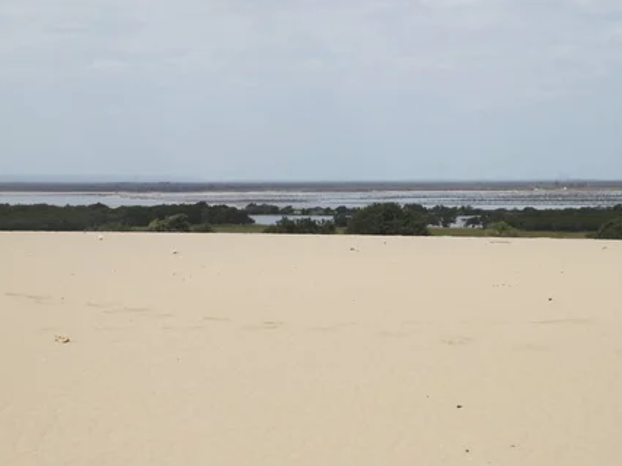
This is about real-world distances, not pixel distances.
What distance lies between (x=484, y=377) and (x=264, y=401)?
65.2 inches

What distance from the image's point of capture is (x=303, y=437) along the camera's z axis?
5207 millimetres

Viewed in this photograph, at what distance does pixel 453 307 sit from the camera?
33.2 feet

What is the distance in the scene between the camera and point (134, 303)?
34.0ft

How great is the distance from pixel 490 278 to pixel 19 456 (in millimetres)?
9223

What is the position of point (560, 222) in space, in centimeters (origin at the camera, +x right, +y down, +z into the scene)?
(870, -38, 3363)

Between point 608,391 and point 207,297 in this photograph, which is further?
point 207,297

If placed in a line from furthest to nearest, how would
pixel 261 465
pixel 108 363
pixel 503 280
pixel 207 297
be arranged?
pixel 503 280
pixel 207 297
pixel 108 363
pixel 261 465

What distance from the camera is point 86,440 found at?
5073 mm

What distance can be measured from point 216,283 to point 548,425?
7369 mm

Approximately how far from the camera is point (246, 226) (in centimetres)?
3122

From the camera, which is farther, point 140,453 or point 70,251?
point 70,251

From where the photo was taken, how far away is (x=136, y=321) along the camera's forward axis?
9.16 meters

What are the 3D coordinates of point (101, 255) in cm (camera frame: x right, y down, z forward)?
(-372, 40, 1689)

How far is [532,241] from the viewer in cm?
2069

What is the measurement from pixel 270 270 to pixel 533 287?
158 inches

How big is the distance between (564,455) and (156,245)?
15.2 metres

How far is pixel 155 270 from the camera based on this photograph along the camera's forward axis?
46.5 feet

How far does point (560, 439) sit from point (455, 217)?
33.6m

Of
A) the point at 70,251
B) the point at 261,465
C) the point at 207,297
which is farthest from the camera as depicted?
the point at 70,251

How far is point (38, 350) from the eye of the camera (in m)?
7.51

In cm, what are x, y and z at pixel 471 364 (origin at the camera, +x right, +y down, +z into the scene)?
(119, 98, 714)
